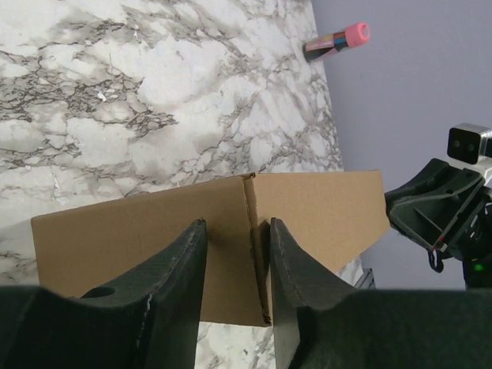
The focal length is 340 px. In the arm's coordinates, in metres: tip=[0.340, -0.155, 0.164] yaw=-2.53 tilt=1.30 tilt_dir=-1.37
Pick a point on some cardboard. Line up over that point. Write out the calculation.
Cardboard: at (98, 239)
Where the gripper would land: (50, 237)
Error right in the picture ~ -0.012 m (as if seen from straight overhead; perspective puts the point's pixel right of the landing spot)
Error up in the picture ~ -0.004 m
Picture right, in the arm's axes = (cos(yaw), sin(yaw)) = (cos(-2.53), sin(-2.53)) = (-0.819, -0.574)
Picture up, in the arm's axes = (-sin(yaw), cos(yaw)) = (0.574, -0.819)
Move = error right * picture right + error up * picture up = -0.012 * (-0.819, -0.574) + (-0.004) * (0.574, -0.819) = (0.008, 0.010) m
Goal = tip + move = (0.340, -0.155) + (0.008, 0.010) = (0.348, -0.145) m
Distance to move = sqrt(0.008**2 + 0.010**2) = 0.013 m
Lined up to begin with (within 0.02 m)? 0.013 < 0.02, so yes
